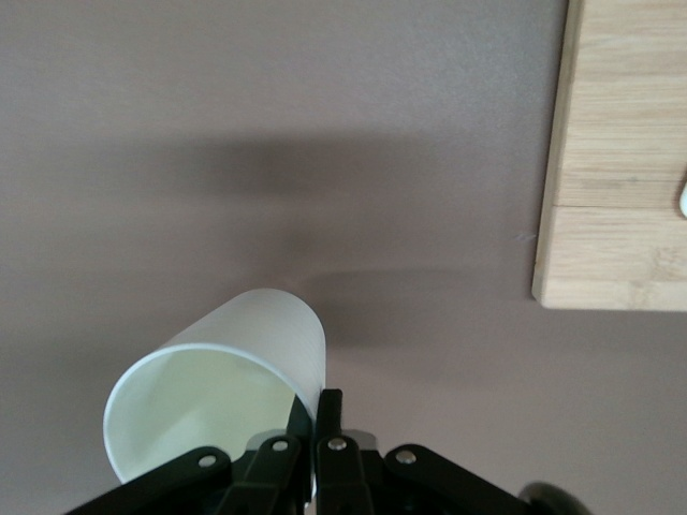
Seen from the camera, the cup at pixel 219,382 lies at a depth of 20.4 centimetres.
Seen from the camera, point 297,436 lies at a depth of 12.6 centimetres.
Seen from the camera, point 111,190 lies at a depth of 23.0 centimetres.
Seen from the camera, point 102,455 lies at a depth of 29.1 centimetres.
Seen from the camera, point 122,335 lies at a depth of 25.9 centimetres.
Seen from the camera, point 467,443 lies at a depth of 26.6 centimetres.
